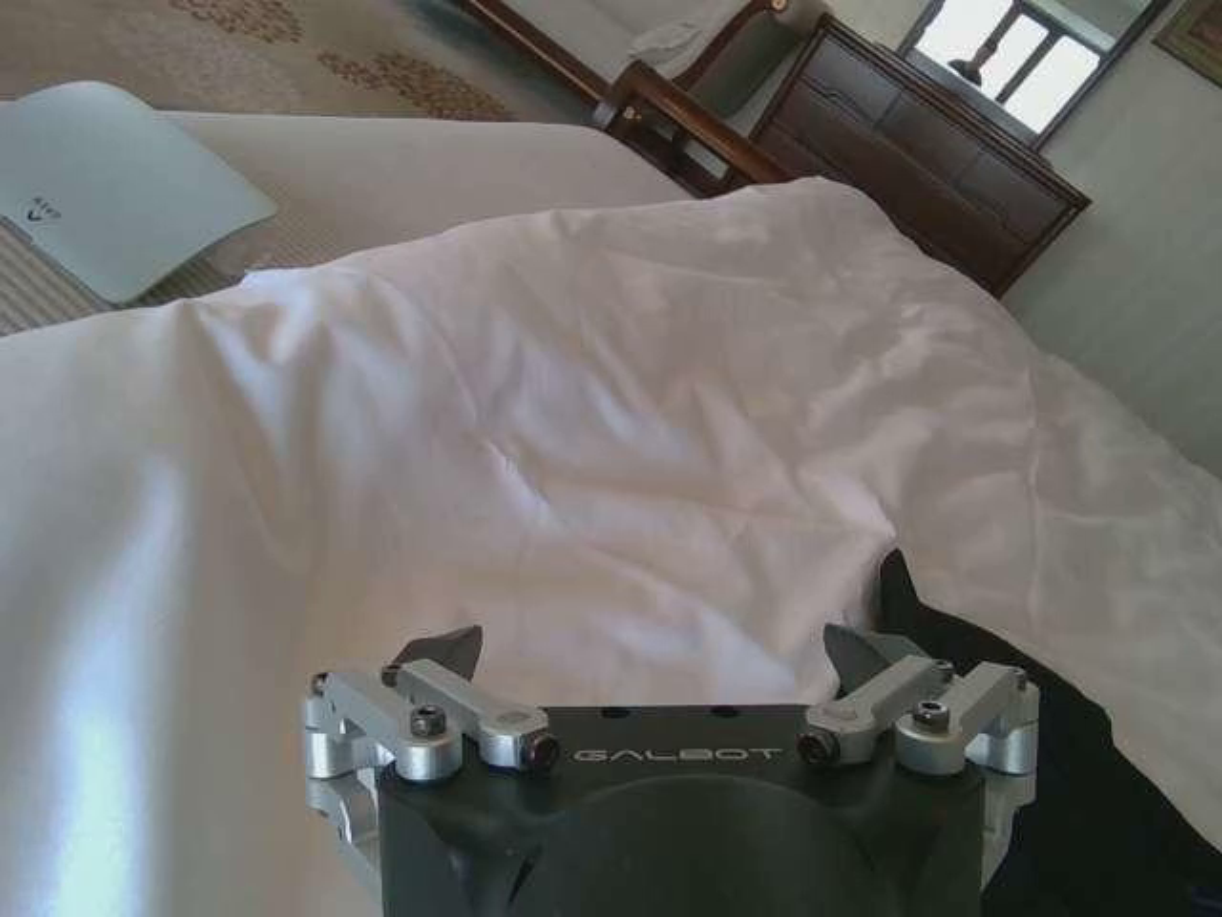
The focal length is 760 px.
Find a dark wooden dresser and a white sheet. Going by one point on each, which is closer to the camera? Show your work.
Dark wooden dresser: at (860, 119), depth ≈ 267.8 cm
White sheet: at (634, 440), depth ≈ 42.6 cm
Comparison: 42.6 < 267.8
Closer: white sheet
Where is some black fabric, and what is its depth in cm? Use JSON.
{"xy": [1100, 845], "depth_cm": 37.2}
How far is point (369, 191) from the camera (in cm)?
85.3
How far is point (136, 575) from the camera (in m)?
0.202
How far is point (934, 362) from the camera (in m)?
0.858
